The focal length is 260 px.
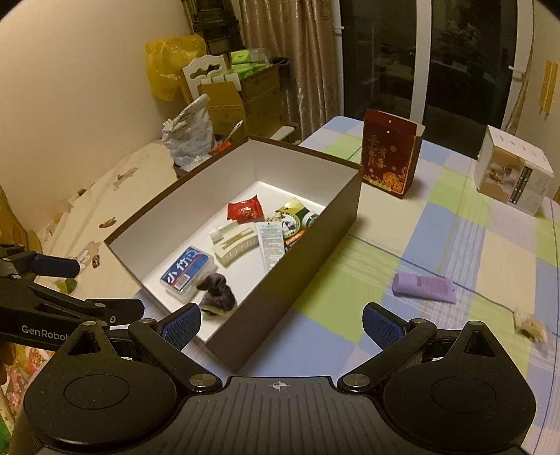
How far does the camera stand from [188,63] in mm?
1158

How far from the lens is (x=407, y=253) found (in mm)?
400

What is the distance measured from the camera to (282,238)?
415 mm

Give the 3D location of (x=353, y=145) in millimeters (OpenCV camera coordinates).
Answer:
(211, -243, 640)

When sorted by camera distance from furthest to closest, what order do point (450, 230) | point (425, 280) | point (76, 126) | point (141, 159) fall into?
point (141, 159) → point (76, 126) → point (450, 230) → point (425, 280)

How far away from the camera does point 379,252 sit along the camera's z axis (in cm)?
40.9

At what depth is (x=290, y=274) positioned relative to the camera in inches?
12.12

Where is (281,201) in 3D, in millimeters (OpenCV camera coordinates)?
(14, -70, 515)

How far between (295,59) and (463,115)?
132.4 centimetres

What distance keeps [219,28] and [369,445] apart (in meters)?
2.100

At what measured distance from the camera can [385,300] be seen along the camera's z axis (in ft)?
1.147

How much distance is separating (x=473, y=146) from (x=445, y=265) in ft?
5.443

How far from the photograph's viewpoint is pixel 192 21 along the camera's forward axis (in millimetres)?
1183

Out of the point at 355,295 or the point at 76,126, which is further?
the point at 76,126

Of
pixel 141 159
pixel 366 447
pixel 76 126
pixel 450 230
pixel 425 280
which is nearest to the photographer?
pixel 366 447

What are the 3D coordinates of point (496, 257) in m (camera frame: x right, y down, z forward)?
(0.421, 0.039, 0.358)

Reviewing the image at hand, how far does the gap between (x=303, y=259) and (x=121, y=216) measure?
3.371ft

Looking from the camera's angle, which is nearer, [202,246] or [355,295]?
[355,295]

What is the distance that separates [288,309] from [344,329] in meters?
0.085

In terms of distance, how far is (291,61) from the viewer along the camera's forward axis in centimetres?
142.9

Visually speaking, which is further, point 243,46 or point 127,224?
point 243,46

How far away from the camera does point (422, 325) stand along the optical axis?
7.9 cm

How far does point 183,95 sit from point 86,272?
1052 mm
